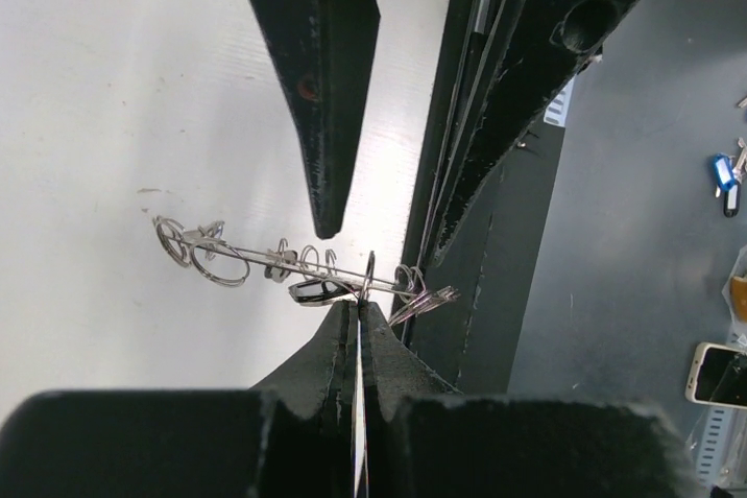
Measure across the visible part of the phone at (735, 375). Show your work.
Physical size ≈ 7.7 cm
Endpoints: (729, 407), (740, 351)
Size in the image = √((740 - 729)² + (407 - 351)²) = 57 px
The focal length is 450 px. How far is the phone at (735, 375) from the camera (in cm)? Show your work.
Distance from the camera = focal length × physical size / size in the image = 450 × 7.7 / 57 = 60.8 cm
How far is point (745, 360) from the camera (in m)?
0.599
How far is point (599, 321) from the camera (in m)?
0.533
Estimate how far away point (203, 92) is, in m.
0.376
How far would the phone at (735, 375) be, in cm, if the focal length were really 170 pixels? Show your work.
Distance from the camera = focal length × physical size / size in the image = 170 × 7.7 / 57 = 23.0 cm
